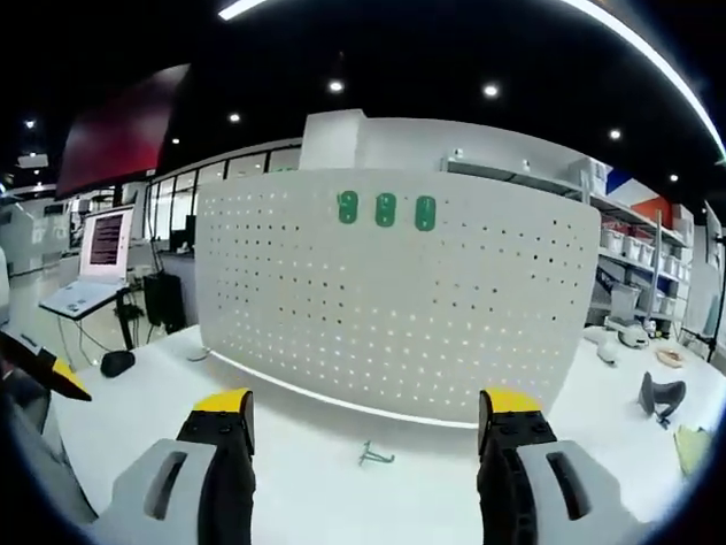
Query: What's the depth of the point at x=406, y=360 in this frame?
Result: 32.6 cm.
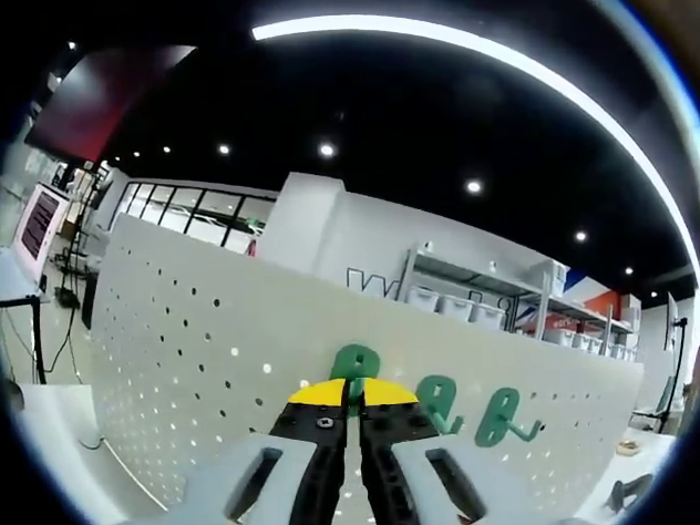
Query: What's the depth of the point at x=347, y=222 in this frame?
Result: 280.8 cm.
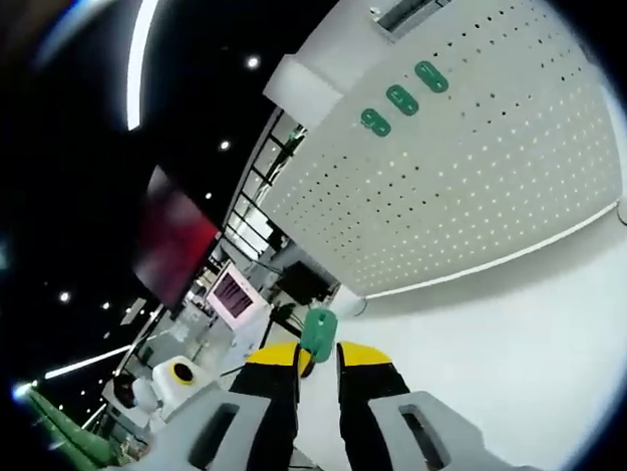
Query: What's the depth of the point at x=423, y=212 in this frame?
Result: 30.1 cm.
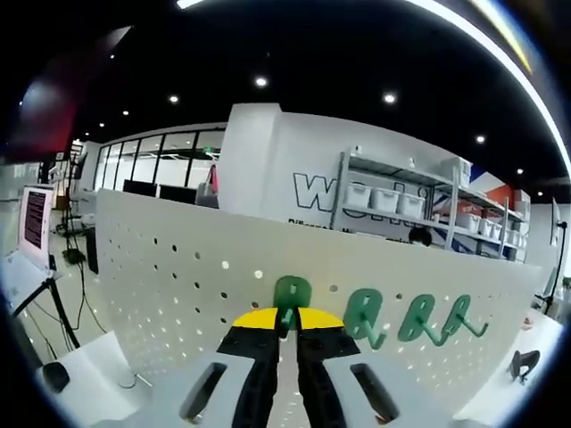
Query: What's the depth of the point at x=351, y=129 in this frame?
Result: 241.6 cm.
